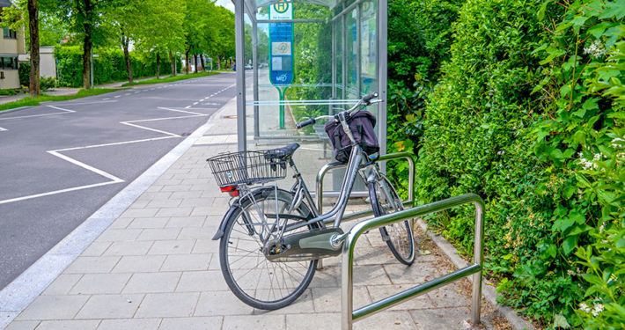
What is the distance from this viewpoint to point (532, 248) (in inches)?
134

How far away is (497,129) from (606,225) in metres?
1.34

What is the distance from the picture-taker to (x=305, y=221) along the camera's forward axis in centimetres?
392

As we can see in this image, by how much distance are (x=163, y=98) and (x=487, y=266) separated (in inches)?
1024

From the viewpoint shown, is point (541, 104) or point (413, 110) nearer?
point (541, 104)

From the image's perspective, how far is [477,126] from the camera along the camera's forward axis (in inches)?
165

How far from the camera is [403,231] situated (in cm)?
463

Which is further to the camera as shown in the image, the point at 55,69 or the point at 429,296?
the point at 55,69

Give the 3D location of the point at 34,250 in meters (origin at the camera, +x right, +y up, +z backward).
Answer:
(-2.59, -0.80, -5.31)

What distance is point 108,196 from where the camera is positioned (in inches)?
293

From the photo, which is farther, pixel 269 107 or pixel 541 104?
pixel 269 107

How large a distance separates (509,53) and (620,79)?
1587mm

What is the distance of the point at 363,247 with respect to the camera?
5074 mm

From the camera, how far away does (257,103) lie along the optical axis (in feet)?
21.4

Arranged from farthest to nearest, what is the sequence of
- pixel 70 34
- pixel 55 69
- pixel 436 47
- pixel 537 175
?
1. pixel 55 69
2. pixel 70 34
3. pixel 436 47
4. pixel 537 175

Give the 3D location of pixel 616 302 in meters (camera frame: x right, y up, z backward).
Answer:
(1.15, -0.52, -2.16)

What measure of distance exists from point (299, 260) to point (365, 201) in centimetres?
285

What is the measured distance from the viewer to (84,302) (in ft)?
13.0

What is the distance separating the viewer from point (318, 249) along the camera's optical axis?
12.7 ft

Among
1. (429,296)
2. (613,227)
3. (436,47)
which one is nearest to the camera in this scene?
(613,227)

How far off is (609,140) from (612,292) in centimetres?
72

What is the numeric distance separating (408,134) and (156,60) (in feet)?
178

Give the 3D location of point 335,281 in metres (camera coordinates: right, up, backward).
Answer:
(0.18, -0.87, -4.28)
